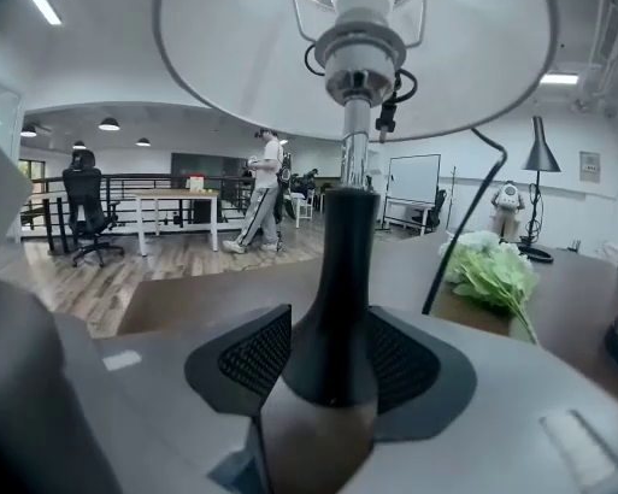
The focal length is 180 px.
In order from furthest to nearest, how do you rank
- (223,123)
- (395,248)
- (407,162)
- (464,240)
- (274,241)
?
(223,123)
(407,162)
(274,241)
(395,248)
(464,240)

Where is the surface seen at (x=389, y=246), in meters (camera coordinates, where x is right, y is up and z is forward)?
(0.201, -0.002, 0.429)

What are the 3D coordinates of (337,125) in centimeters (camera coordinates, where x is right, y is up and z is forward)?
(2.2, 9.8, 12.6)

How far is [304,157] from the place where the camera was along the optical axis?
4888mm

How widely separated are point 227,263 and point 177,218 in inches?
70.62

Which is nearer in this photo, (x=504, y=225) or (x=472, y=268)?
(x=472, y=268)

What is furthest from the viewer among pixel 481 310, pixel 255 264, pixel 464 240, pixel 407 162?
pixel 407 162

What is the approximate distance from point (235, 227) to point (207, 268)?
4.567 feet

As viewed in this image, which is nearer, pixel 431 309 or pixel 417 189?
pixel 431 309

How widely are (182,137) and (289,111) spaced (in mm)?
5594

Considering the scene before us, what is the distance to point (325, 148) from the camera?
496.2cm

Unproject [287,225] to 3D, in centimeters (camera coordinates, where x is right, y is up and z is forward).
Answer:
(-46.9, 44.6, 389.4)

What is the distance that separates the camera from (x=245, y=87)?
103mm

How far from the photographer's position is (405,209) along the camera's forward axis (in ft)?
12.571

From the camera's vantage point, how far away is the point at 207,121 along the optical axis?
387.0cm

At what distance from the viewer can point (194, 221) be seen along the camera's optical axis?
9.912 ft

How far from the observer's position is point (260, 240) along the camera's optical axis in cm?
279.9

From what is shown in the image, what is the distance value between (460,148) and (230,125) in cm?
564.0

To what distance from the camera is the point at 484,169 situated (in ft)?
7.530

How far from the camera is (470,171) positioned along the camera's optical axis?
100.89 inches

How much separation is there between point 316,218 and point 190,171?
3.609 m

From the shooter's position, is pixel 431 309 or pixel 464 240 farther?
pixel 464 240

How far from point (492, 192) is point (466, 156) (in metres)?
0.904
